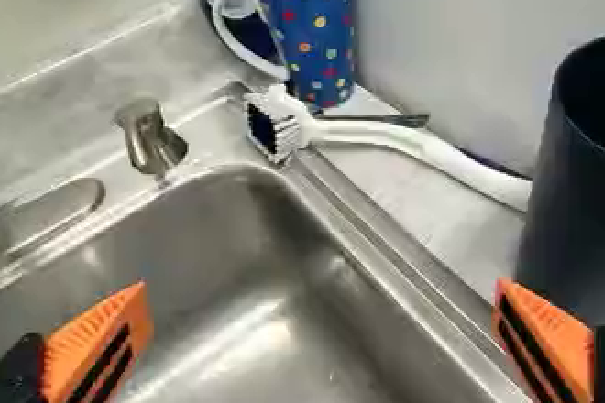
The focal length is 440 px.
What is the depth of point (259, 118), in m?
0.39
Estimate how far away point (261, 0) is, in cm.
36.6
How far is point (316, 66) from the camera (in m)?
0.40
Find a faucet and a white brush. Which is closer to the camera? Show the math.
Faucet: pixel (156, 147), depth ~ 41.8 cm
White brush: pixel (283, 127), depth ~ 37.3 cm
Compare the depths: 37.3 < 41.8
Closer: white brush
